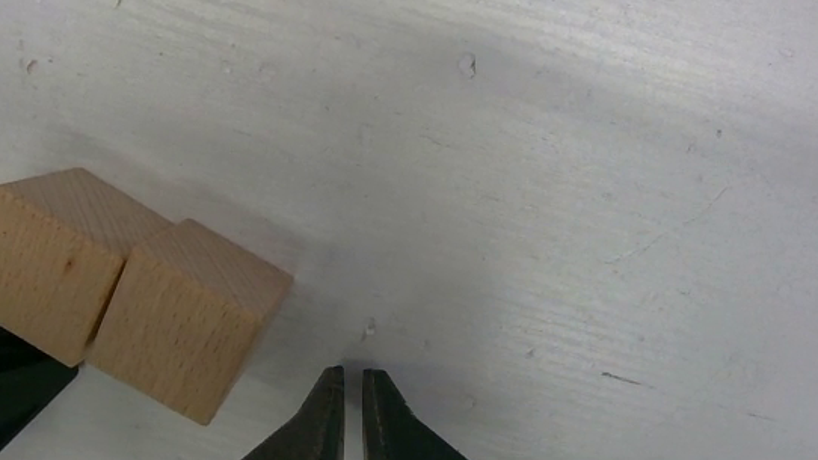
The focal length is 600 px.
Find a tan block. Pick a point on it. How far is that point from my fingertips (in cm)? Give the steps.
Where the fingertips would meet: pixel (356, 367), depth ≈ 14.9 cm
Tan block: pixel (59, 233), depth ≈ 11.7 cm
Ahead = object depth − fingertip depth = 11.7 − 14.9 = -3.2 cm
Right of the fingertips ≈ -5.9 cm
Down from the fingertips ≈ -3.0 cm
Distance = √(ahead² + right² + down²) = √((-3.2)² + (-5.9)² + (-3.0)²) = 7.4 cm
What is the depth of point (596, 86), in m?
0.123
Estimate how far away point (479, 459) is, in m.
0.154
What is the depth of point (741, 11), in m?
0.116
